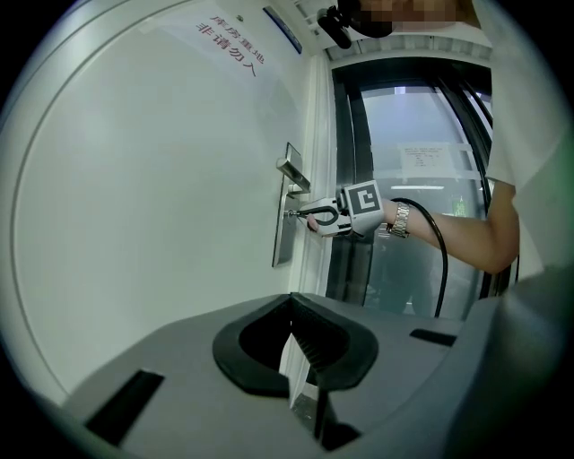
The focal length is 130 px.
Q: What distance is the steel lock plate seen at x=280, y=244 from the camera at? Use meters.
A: 0.322 metres
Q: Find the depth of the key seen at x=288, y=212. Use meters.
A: 0.339 metres
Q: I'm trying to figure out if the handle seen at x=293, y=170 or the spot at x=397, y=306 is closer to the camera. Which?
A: the handle seen at x=293, y=170
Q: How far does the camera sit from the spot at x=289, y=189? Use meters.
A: 0.333 metres
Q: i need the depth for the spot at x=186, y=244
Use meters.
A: 0.160 metres
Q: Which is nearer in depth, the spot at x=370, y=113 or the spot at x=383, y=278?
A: the spot at x=383, y=278
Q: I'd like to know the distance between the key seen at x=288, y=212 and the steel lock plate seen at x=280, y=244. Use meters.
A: 0.081 metres
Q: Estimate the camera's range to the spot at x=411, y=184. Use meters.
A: 0.545 metres
